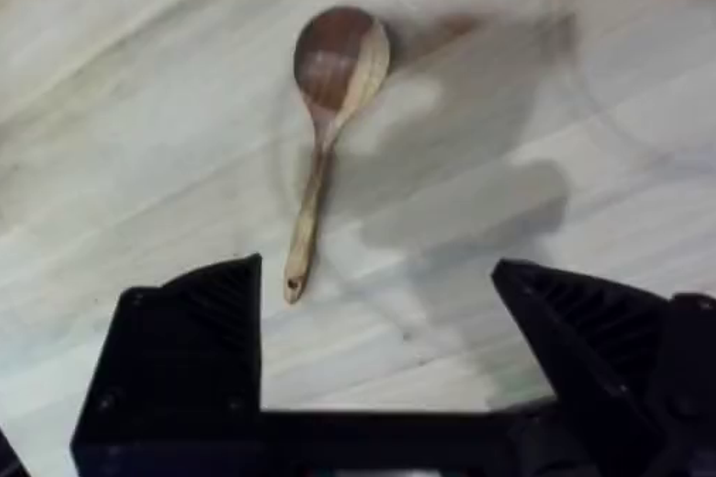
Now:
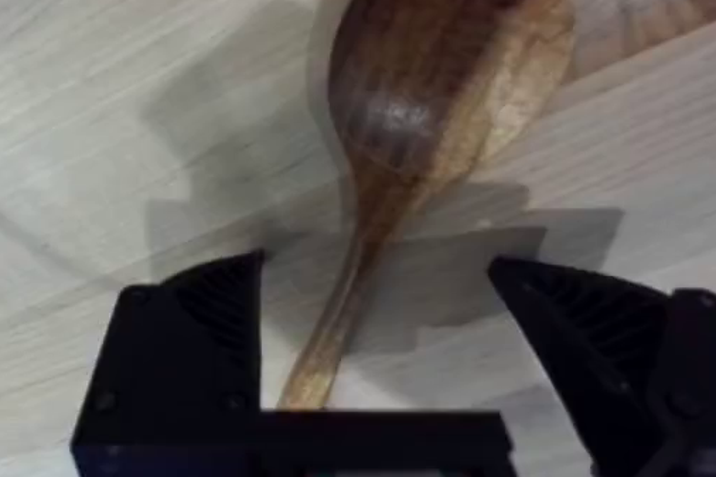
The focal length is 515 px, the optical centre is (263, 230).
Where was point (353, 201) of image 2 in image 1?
[316, 130]
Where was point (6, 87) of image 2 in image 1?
[171, 84]
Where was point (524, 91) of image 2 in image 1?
[375, 65]
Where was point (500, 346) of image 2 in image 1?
[407, 217]
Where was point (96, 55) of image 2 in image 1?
[206, 69]
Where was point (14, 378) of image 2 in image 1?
[157, 240]
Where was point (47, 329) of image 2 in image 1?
[176, 208]
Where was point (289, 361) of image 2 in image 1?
[293, 228]
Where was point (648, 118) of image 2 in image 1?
[448, 78]
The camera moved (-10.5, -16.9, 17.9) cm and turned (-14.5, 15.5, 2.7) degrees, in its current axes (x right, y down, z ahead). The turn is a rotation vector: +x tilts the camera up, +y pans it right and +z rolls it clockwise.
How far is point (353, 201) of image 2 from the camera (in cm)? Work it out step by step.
Match in image 1: (316, 130)
Lens distortion: small
With the camera's turn undone = (316, 130) rotated by (14.5, -15.5, -2.7) degrees = (165, -17)
Shift in y = -17 - 201 = -218 px
Pixels from centre = -17 - 230 = -247 px
Depth = (focal length * move down - pixels from centre * move ahead) / shift = (515 * (-16.9) - (-247) * 17.9) / (-218) = (-8703.5 - (-4421.3)) / (-218) = -4282.2 / (-218) = 19.6 cm
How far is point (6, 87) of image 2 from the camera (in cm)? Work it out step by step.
Match in image 1: (171, 84)
Lens distortion: small
With the camera's turn undone = (171, 84) rotated by (14.5, -15.5, -2.7) degrees = (-19, -87)
Shift in y = -87 - 87 = -174 px
Pixels from centre = -87 - 230 = -317 px
Depth = (focal length * move down - pixels from centre * move ahead) / shift = (515 * (-16.9) - (-317) * 17.9) / (-174) = (-8703.5 - (-5674.3)) / (-174) = -3029.2 / (-174) = 17.4 cm
